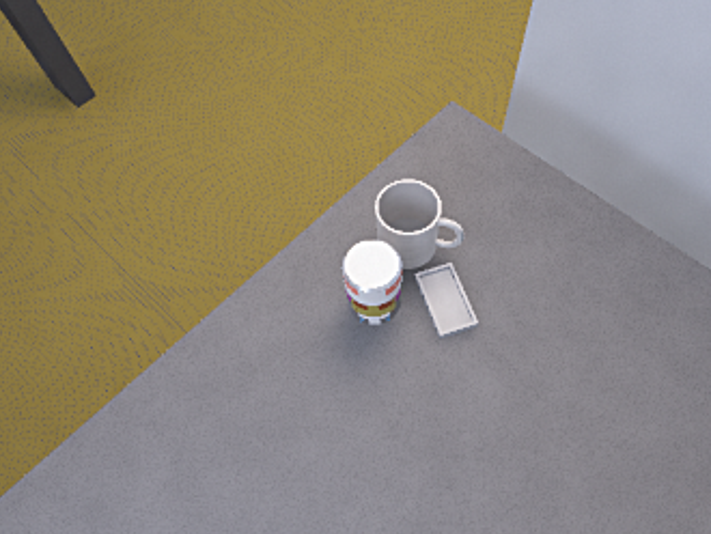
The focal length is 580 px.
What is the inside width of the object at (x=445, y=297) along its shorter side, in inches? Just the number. 2
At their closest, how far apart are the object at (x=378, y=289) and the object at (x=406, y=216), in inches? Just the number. 1
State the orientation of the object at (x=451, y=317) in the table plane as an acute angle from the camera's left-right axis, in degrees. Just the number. 73
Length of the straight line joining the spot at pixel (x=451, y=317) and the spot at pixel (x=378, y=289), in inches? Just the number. 6
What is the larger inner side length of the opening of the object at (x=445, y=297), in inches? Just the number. 4
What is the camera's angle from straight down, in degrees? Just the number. 29
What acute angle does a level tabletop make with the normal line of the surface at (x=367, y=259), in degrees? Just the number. 90
